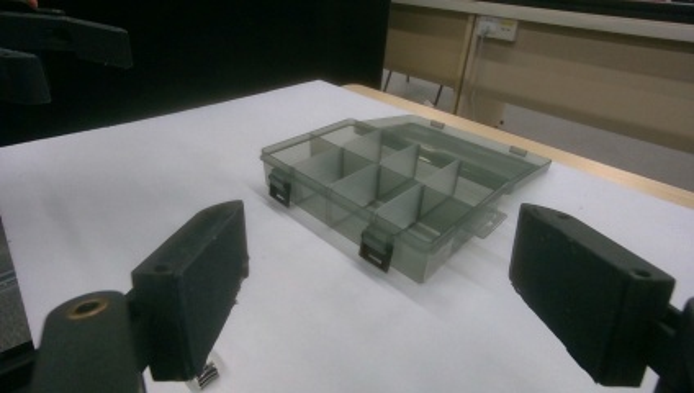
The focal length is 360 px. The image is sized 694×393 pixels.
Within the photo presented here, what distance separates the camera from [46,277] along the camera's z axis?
255 mm

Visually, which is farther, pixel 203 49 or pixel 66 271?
pixel 203 49

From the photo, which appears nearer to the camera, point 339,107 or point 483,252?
point 483,252

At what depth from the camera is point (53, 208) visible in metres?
0.321

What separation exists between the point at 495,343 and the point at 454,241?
0.073 m

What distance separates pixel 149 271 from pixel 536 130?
233.5 cm

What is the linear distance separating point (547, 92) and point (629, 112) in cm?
30.7

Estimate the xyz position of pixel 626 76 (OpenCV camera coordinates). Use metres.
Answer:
(0.969, -0.416, 1.223)

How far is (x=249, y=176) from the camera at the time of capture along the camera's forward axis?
0.385m

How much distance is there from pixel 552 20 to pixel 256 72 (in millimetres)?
1149

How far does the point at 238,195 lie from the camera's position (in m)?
0.352

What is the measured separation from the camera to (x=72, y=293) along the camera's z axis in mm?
243

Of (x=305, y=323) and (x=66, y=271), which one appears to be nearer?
(x=305, y=323)

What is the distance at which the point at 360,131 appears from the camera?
1.382 ft

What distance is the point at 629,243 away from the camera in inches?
12.47

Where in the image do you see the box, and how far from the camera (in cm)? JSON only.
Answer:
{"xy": [393, 179], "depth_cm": 32.2}

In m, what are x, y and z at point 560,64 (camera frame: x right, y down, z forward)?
(0.843, -0.518, 1.389)

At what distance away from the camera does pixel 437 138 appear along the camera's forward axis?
1.546ft
